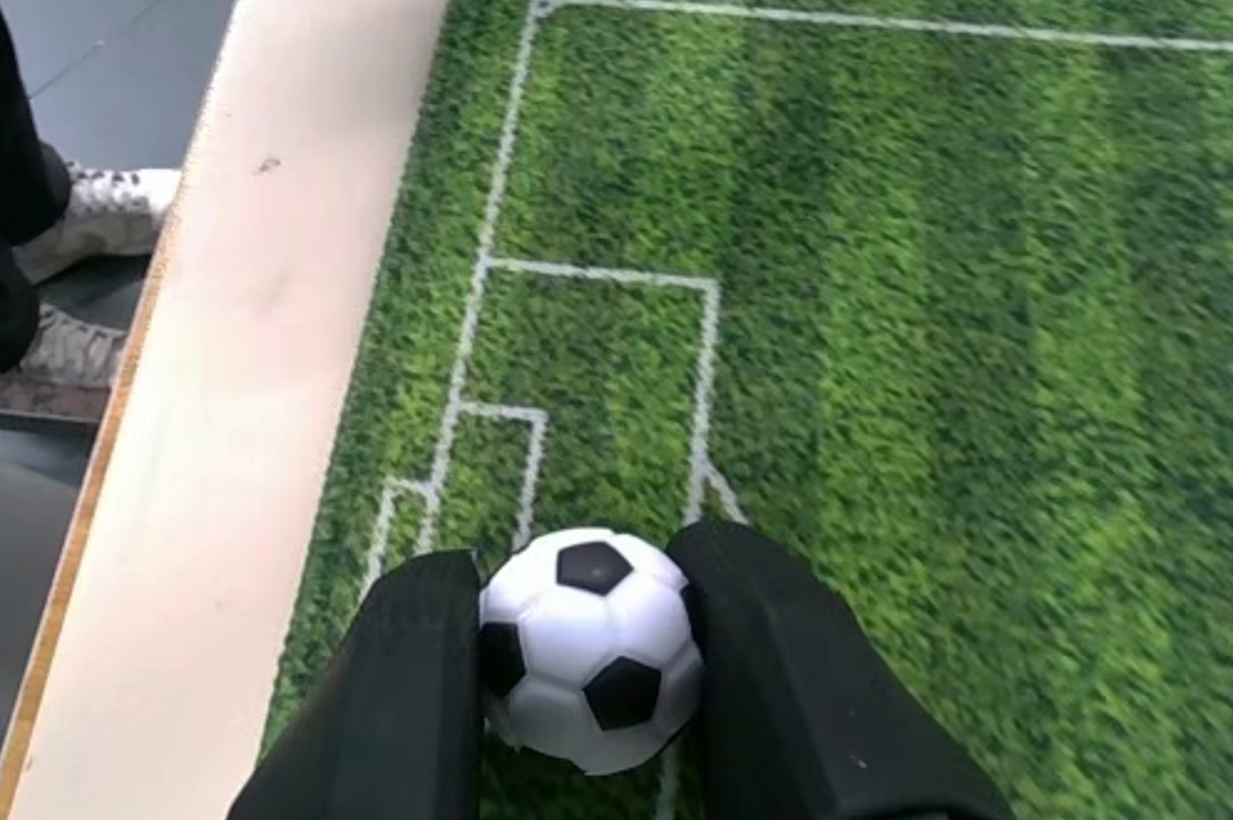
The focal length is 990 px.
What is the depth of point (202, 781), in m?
0.10
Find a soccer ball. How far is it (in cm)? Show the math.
Pixel: (590, 647)
Edges: (584, 527), (598, 773)
Span in pixels = √((598 - 584)² + (773 - 527)²) = 246 px
True span ≈ 2.2 cm
Depth = focal length · true span / span in pixels = 990 · 2.2 / 246 = 8.9 cm
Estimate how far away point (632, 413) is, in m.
0.11
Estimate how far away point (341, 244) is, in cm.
13.0
